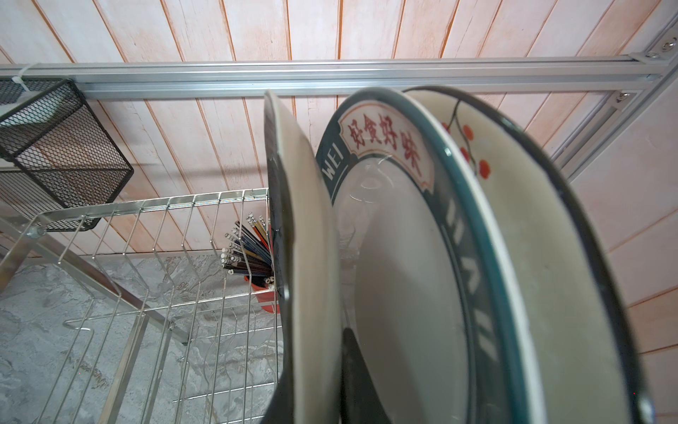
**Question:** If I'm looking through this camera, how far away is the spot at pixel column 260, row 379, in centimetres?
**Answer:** approx. 41.1 cm

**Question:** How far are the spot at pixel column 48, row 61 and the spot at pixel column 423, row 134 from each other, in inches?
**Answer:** approx. 18.9 in

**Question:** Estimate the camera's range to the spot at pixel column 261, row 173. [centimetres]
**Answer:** approx. 44.8 cm

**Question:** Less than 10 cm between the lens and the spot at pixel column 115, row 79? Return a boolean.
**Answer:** false

